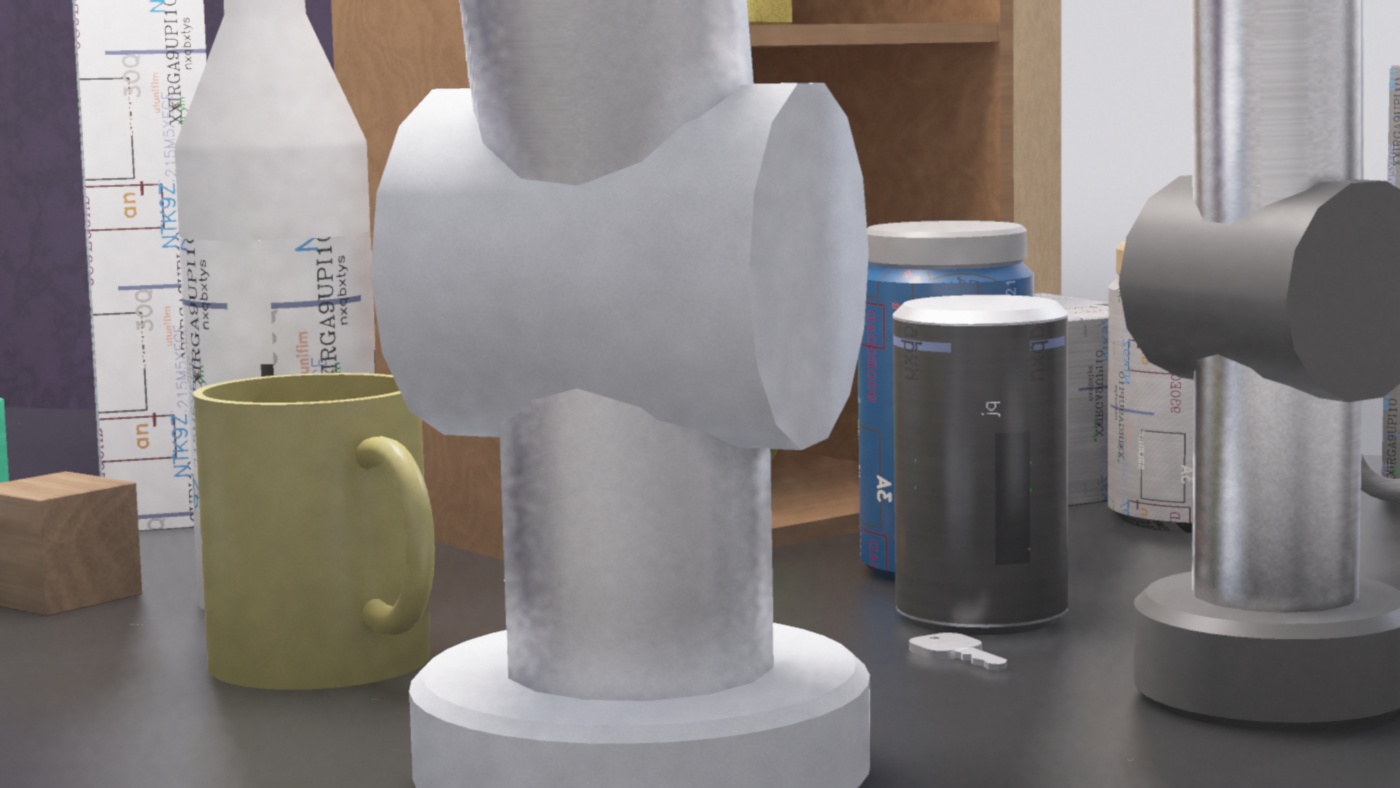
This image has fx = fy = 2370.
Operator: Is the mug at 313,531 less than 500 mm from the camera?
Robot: No.
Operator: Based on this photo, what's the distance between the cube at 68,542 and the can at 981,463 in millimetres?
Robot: 369 mm.
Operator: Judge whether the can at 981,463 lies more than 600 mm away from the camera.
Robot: Yes.
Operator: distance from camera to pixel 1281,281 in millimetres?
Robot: 729 mm.
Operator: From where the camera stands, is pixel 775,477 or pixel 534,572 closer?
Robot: Pixel 534,572.
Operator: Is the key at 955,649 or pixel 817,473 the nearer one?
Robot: The key at 955,649.
